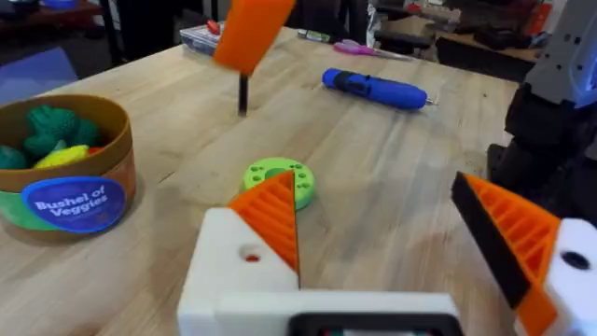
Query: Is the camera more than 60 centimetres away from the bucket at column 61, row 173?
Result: No.
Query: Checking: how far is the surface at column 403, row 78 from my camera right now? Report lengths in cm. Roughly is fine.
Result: ~79 centimetres.
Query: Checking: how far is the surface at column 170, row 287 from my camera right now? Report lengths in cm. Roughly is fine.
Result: ~31 centimetres.
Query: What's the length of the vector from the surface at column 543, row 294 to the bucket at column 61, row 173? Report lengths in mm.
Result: ~320 millimetres.
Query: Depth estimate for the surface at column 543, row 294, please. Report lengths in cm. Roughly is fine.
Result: ~10 centimetres.
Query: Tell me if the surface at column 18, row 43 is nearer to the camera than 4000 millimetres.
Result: Yes.
